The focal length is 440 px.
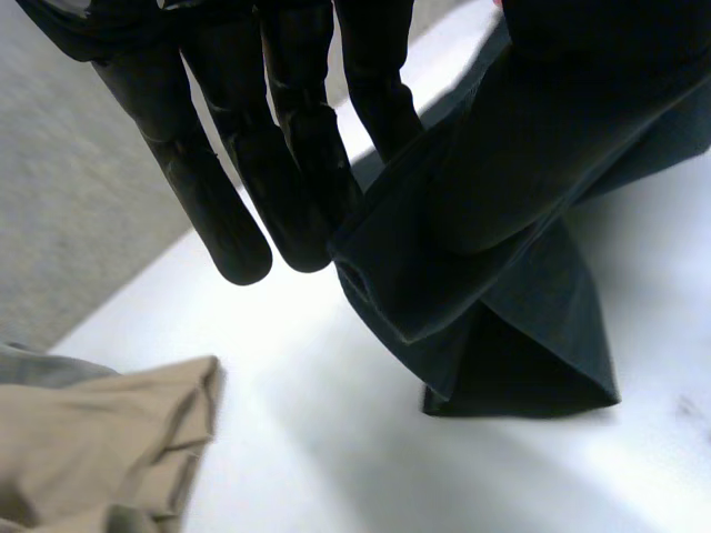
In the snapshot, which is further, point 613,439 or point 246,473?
point 246,473

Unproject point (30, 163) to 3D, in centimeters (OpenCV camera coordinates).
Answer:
(-42.5, -13.9, 56.2)

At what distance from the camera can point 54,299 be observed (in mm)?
613

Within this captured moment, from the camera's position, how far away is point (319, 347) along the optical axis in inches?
12.89

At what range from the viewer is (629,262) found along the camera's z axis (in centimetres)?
25.1

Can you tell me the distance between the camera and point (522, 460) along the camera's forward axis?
0.671ft

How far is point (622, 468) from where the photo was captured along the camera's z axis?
184 millimetres

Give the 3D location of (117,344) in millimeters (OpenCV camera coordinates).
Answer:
(-280, 87, 507)

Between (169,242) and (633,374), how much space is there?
2.124 ft

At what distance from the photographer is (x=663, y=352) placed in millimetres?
209

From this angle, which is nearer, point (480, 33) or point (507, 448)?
point (507, 448)

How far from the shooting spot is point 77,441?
0.307 meters

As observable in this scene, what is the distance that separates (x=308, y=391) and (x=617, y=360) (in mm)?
188

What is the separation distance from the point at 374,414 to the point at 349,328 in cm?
8.0

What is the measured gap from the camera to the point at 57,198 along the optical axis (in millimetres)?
587

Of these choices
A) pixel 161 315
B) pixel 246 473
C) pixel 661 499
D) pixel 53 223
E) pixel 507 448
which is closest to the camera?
pixel 661 499

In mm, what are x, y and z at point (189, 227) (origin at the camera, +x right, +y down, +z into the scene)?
(-268, -69, 698)

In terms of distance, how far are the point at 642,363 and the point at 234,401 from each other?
0.868 feet

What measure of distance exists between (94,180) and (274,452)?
51.9 centimetres

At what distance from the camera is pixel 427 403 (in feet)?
0.814

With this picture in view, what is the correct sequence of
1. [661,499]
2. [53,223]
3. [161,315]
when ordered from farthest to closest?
1. [53,223]
2. [161,315]
3. [661,499]

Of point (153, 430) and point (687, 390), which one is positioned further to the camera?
point (153, 430)

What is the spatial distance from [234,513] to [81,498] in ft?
0.365
